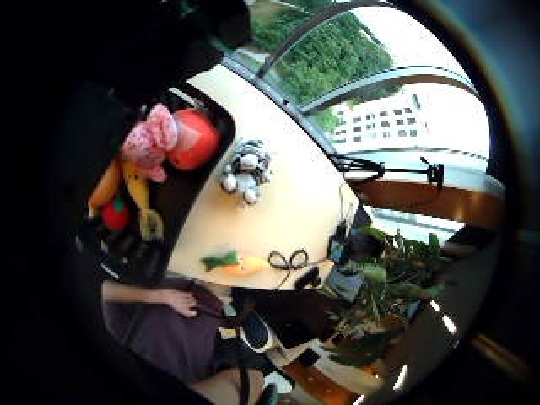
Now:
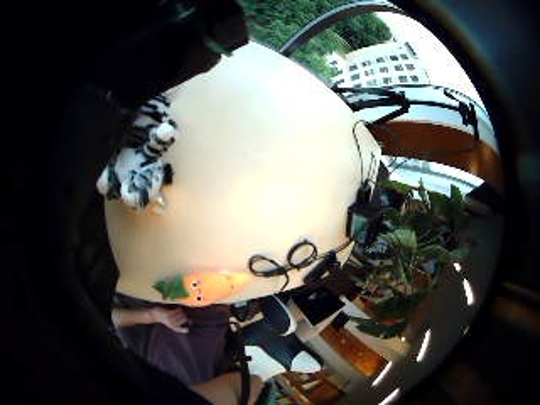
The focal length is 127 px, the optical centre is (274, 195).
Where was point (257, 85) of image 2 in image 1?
[297, 158]
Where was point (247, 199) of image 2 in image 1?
[280, 215]
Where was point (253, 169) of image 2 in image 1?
[287, 201]
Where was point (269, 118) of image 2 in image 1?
[298, 177]
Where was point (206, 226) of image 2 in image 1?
[257, 225]
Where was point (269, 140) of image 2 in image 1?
[296, 188]
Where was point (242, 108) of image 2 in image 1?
[288, 170]
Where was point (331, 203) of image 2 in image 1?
[319, 229]
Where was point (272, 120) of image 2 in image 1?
[299, 178]
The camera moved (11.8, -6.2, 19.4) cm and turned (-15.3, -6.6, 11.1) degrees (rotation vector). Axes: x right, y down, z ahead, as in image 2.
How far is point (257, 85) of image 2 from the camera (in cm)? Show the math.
Same point in image 1: (297, 158)
Lens distortion: too large to triangulate
Estimated depth ≈ 17.5 cm
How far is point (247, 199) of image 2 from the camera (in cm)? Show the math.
Same point in image 1: (280, 215)
Lens distortion: small
Corrected for the turn = (280, 215) rotated by (15.3, 6.6, -11.1) degrees = (295, 178)
Shift in x = 295 - 247 = 48 px
Pixels from centre = 295 - 274 = 21 px
Depth = (focal length × move right - pixels from centre × move ahead) / shift = (127 × 11.8 - 21 × 19.4) / 48 = (1498.6 - 407.4) / 48 = 1091.2 / 48 = 22.7 cm
